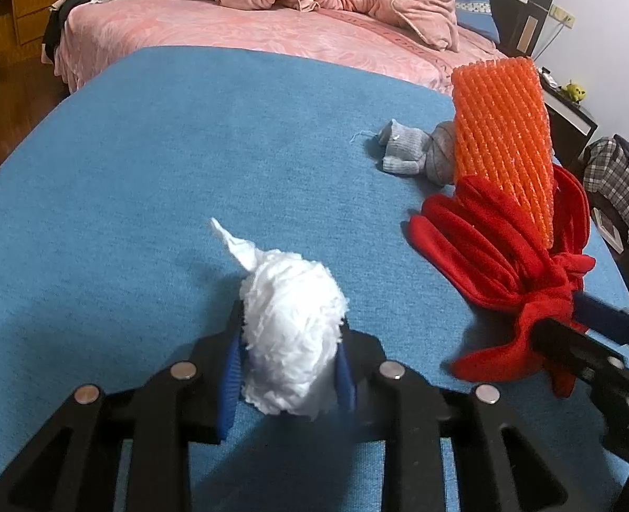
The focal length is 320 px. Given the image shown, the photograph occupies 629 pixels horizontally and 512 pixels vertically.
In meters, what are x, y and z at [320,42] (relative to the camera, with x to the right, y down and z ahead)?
(0.020, -0.433, 0.554)

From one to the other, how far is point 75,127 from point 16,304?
0.15 m

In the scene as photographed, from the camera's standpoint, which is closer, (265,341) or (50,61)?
(265,341)

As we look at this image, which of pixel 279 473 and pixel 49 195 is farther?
pixel 49 195

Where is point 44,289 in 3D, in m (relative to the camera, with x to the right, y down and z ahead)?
(-0.123, 0.018, 0.110)

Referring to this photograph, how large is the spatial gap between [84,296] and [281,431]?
0.10 metres

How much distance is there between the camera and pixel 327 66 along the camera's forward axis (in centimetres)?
32.3

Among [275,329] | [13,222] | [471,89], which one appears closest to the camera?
[275,329]

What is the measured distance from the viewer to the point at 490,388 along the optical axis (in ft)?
0.23

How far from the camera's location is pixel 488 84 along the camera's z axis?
0.536 feet

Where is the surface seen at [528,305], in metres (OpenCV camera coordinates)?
(0.101, 0.025, 0.127)

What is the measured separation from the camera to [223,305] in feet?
0.43

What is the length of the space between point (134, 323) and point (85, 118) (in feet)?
0.63

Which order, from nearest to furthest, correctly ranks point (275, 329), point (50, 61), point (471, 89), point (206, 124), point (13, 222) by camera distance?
point (275, 329), point (13, 222), point (471, 89), point (206, 124), point (50, 61)

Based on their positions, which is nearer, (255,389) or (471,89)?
(255,389)

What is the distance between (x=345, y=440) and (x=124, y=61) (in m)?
0.40

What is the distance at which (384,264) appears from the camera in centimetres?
16.4

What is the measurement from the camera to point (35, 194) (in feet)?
0.45

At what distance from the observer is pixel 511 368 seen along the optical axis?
0.394ft

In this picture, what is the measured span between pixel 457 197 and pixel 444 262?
0.04m

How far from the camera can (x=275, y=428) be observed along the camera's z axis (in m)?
0.10

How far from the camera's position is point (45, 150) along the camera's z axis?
0.16m
